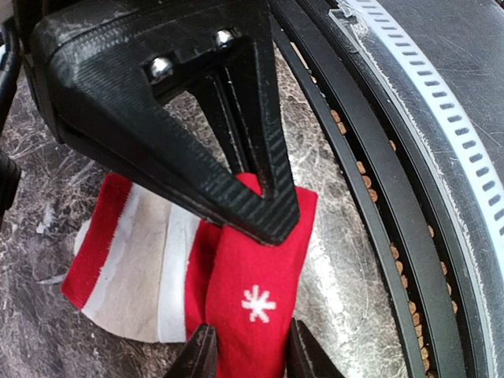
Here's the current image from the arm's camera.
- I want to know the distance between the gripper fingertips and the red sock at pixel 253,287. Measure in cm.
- 2.4 cm
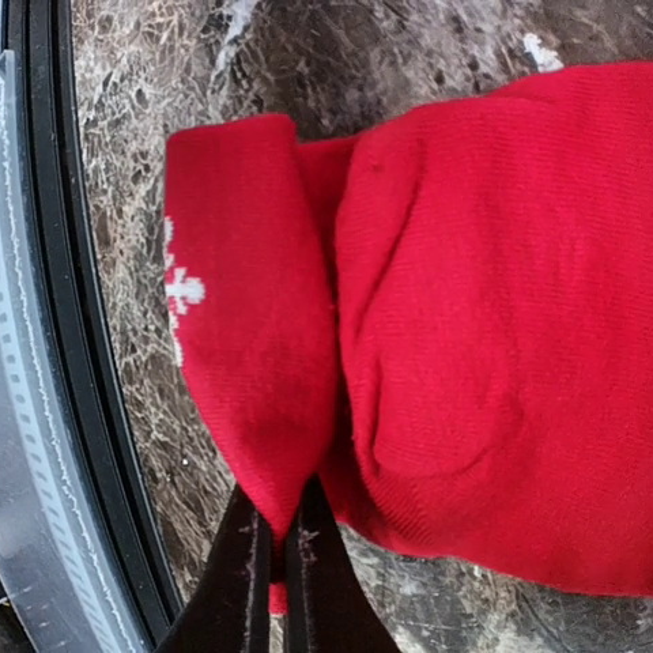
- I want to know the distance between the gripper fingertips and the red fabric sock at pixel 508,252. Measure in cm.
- 5.5 cm
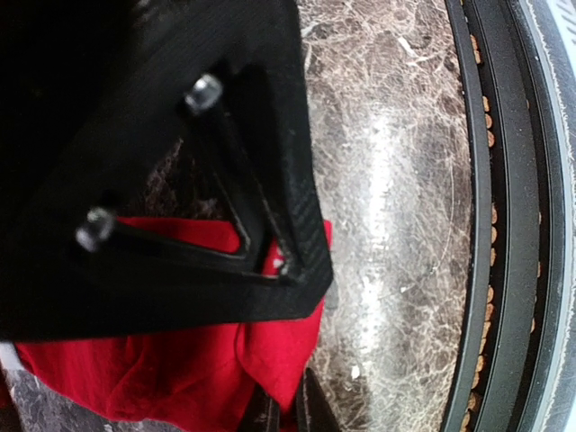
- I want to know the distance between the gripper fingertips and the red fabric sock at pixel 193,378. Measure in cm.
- 3.2 cm
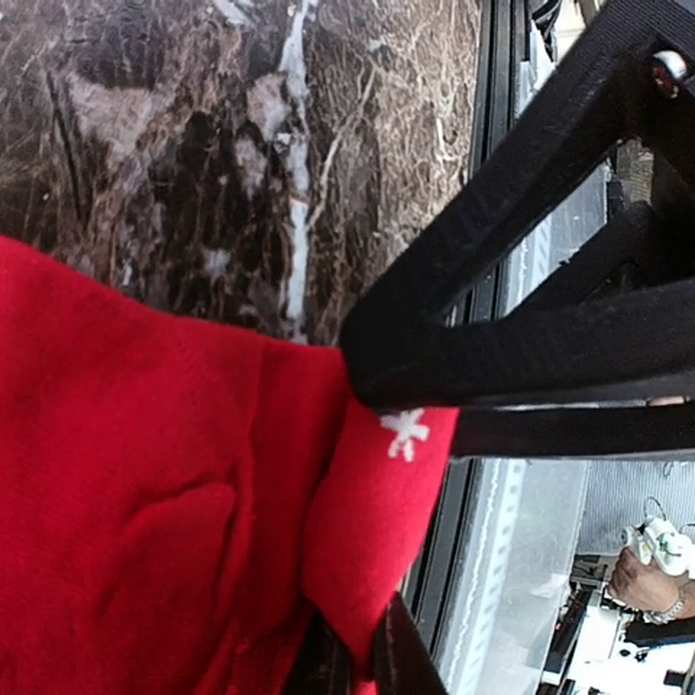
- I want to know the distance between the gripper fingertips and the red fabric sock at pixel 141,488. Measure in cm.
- 5.5 cm
